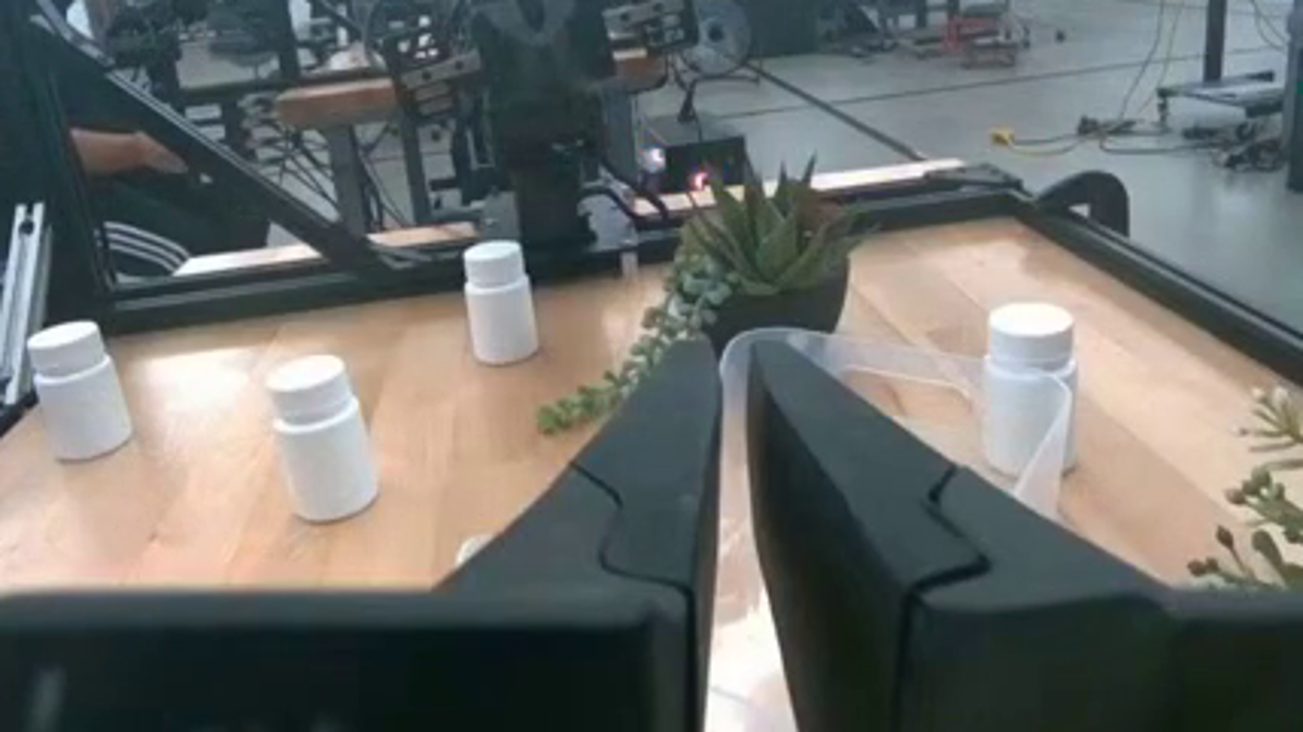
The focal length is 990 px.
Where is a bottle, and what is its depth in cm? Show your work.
Position in the image: (505, 338)
Edge pixels: (491, 244), (508, 362)
Apparent span = sqrt((508 - 491)**2 + (362 - 244)**2) = 119 px
Physical span ~ 7.5 cm
Depth = focal length * physical span / apparent span = 990 * 7.5 / 119 = 62.4 cm
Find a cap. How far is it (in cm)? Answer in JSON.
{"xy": [65, 350], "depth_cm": 53.8}
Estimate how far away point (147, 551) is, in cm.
45.9
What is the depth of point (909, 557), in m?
0.063
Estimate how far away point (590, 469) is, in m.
0.074
